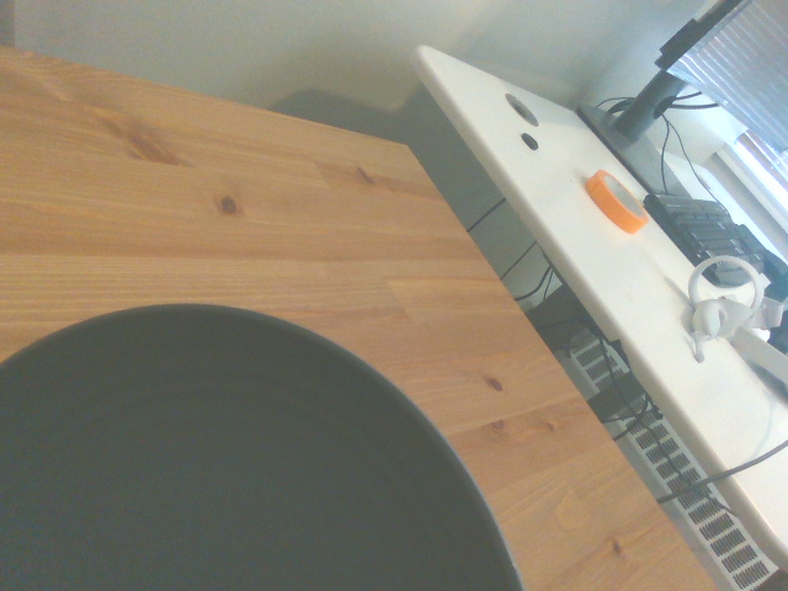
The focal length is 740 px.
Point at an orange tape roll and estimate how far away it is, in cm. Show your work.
Pixel: (615, 200)
Endpoints: (591, 177), (642, 227)
Apparent size = sqrt((642 - 591)^2 + (227 - 177)^2) = 71 px
Actual size ≈ 10.6 cm
Depth = focal length * actual size / apparent size = 740 * 10.6 / 71 = 110.5 cm
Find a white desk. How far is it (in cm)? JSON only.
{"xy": [642, 296], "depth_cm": 95.7}
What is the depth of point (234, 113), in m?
0.596
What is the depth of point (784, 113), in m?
1.587
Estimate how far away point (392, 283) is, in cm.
58.8
